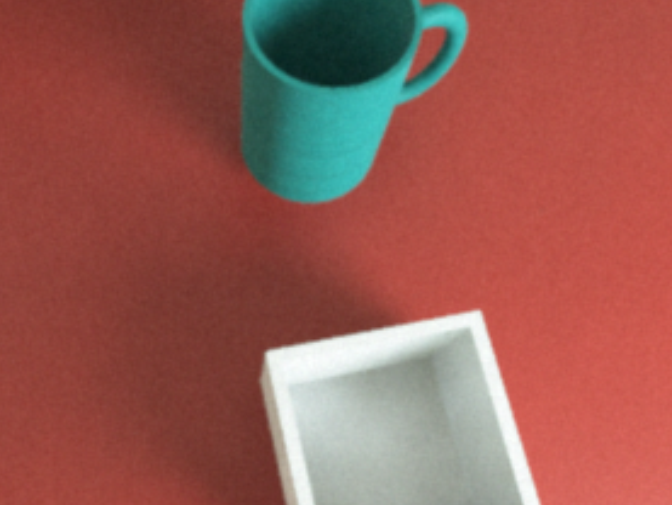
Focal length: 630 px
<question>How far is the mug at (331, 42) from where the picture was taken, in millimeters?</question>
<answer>approximately 364 mm</answer>
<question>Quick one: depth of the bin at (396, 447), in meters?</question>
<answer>approximately 0.318 m</answer>
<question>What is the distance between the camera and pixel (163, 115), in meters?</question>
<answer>approximately 0.376 m</answer>
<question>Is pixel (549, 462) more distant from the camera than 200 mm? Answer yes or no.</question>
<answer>yes</answer>
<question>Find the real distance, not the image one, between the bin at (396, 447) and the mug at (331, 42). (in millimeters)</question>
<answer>approximately 217 mm</answer>
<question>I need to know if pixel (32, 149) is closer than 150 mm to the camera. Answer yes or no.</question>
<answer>no</answer>
